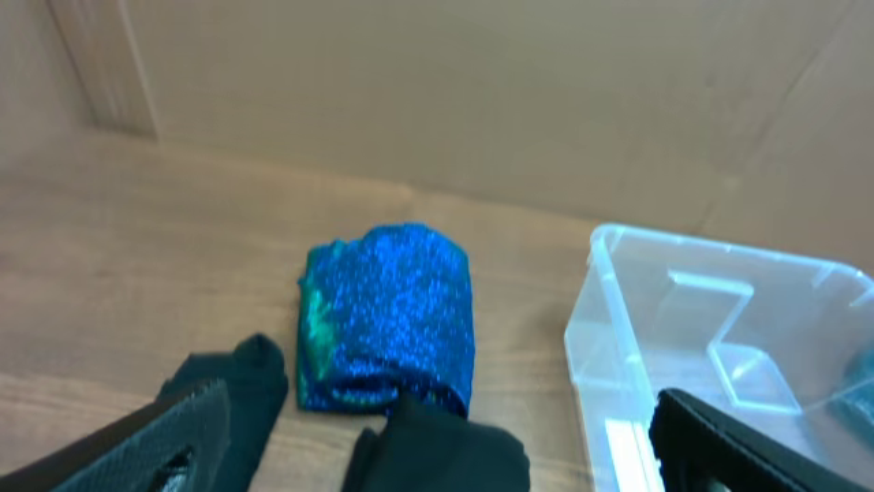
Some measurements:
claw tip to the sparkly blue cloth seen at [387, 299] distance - 30cm.
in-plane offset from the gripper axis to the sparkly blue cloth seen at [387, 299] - Left by 5cm, down by 14cm.
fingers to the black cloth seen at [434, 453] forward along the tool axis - 15cm.
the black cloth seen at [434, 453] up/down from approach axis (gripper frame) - Down by 20cm.
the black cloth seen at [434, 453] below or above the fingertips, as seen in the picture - Below.
